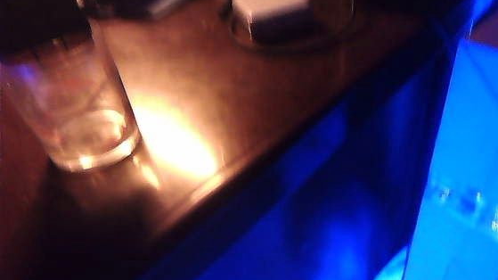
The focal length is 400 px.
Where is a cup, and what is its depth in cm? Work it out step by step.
Location: (64, 86)
Edges: (45, 43), (93, 167)
Size in pixels = sqrt((93 - 45)**2 + (167 - 43)**2) = 133 px
Actual size ~ 9.9 cm
Depth = focal length * actual size / size in pixels = 400 * 9.9 / 133 = 29.8 cm
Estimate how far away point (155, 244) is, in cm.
26.5
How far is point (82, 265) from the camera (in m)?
0.255
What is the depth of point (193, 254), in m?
0.285
